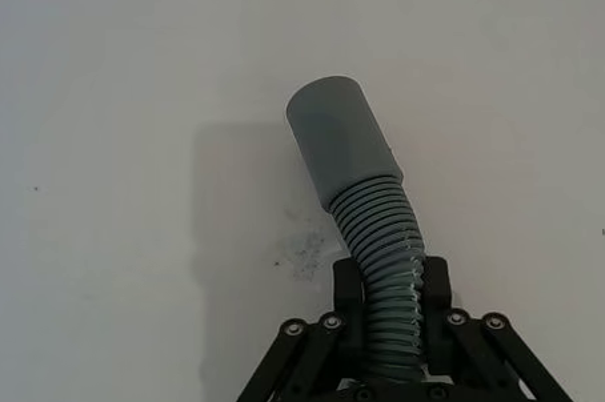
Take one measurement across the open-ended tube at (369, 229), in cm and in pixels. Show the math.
Actual size ~ 2.4 cm
Opposite edges: (343, 237), (415, 215)
Apparent size = sqrt((415 - 343)**2 + (237 - 215)**2) = 75 px
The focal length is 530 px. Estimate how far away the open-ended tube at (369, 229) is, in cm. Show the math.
Depth = focal length * actual size / apparent size = 530 * 2.4 / 75 = 17.0 cm
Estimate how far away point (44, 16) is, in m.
0.21
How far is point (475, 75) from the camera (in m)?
0.21
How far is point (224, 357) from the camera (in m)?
0.17
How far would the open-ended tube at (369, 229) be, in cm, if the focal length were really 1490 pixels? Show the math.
Depth = focal length * actual size / apparent size = 1490 * 2.4 / 75 = 47.7 cm
